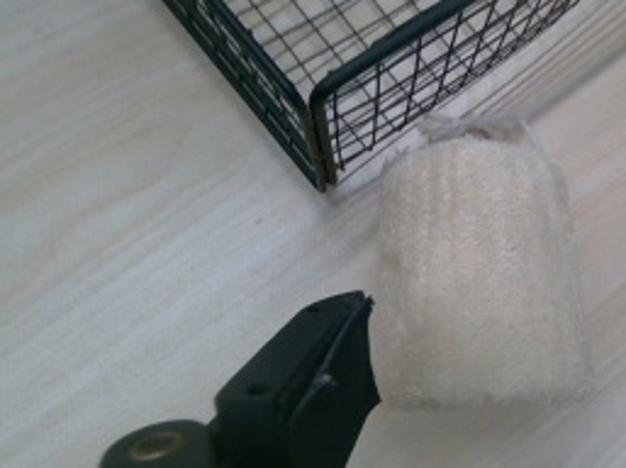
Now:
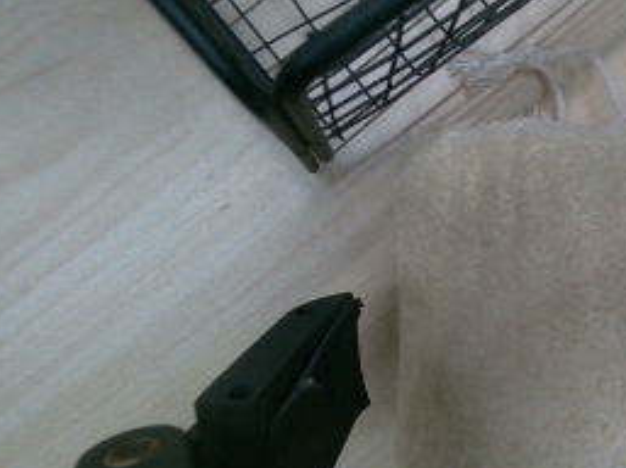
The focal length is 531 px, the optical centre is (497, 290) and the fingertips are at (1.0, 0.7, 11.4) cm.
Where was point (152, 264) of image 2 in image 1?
[205, 260]
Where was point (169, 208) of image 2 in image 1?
[220, 221]
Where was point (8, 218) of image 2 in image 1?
[110, 226]
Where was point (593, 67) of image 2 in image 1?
[522, 129]
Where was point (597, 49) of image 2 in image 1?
[526, 117]
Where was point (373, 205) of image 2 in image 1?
[364, 221]
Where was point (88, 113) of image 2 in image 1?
[173, 157]
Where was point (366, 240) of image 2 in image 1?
[358, 247]
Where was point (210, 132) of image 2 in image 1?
[253, 169]
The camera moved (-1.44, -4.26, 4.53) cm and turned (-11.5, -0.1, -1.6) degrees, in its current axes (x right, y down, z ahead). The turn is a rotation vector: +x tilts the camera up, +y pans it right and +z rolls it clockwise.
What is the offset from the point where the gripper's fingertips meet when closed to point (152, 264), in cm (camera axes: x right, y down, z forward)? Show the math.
Same point in image 1: (205, 260)
Lens distortion: small
Without the rotation = (205, 260) rotated by (11.5, 0.1, 1.6) degrees = (199, 142)
Parallax in y = 142 − 264 = -122 px
Pixels from centre = 142 − 290 = -148 px
Depth = (focal length × move down − pixels from centre × move ahead) ÷ parallax = (531 × (-4.26) − (-148) × 4.53) ÷ (-122) = (-2262.06 − (-670.44)) ÷ (-122) = -1591.62 ÷ (-122) = 13.0 cm
Right of the camera = (x − centre x) × depth ÷ focal length = (152 − 497) × 13.0 ÷ 531 = -8.4 cm
Down from the camera = (y − centre y) × depth ÷ focal length = (264 − 290) × 13.0 ÷ 531 = -0.6 cm
Offset = (right, down, depth) − fingertips = (-8.4, -0.6, 13.0) − (1.0, 0.7, 11.4) = (-9.4, -1.3, 1.6) cm
Between the fingers? no
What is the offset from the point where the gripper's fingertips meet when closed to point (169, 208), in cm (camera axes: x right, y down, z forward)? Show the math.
Same point in image 1: (220, 221)
Lens distortion: small
Without the rotation = (220, 221) rotated by (11.5, 0.1, 1.6) degrees = (211, 100)
Parallax in y = 100 − 208 = -108 px
Pixels from centre = 100 − 290 = -190 px
Depth = (focal length × move down − pixels from centre × move ahead) ÷ parallax = (531 × (-4.26) − (-190) × 4.53) ÷ (-108) = (-2262.06 − (-860.7)) ÷ (-108) = -1401.36 ÷ (-108) = 13.0 cm
Right of the camera = (x − centre x) × depth ÷ focal length = (169 − 497) × 13.0 ÷ 531 = -8.0 cm
Down from the camera = (y − centre y) × depth ÷ focal length = (208 − 290) × 13.0 ÷ 531 = -2.0 cm
Offset = (right, down, depth) − fingertips = (-8.0, -2.0, 13.0) − (1.0, 0.7, 11.4) = (-9.0, -2.7, 1.6) cm
Between the fingers? no
